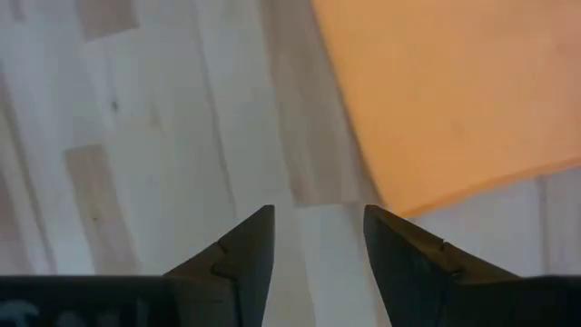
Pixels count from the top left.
The actual distance between the spot at x=247, y=69 and the spot at x=259, y=243 is close to 15.2 cm.
Along the camera's viewing axis, the spot at x=211, y=280 is 5.6 cm out.
From where the picture was taken, the spot at x=247, y=69 is about 20.0 cm away.
